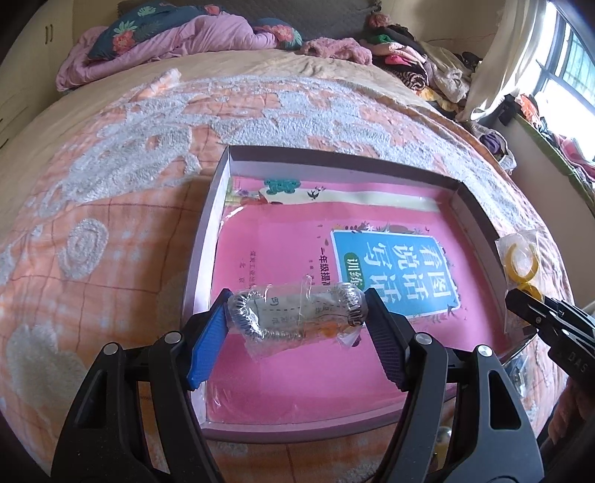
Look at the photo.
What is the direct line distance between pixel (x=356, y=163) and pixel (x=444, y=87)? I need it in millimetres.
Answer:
1579 mm
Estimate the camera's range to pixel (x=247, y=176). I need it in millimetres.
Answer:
226 mm
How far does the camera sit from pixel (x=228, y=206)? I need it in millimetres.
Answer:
201 mm
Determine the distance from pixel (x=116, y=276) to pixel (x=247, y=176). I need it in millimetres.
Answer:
158 mm
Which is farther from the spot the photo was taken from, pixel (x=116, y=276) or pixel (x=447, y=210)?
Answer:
pixel (x=447, y=210)
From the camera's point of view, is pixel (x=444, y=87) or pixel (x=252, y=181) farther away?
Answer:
pixel (x=444, y=87)
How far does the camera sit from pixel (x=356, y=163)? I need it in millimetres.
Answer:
231 mm
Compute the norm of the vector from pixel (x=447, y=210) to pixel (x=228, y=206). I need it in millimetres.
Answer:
272 mm
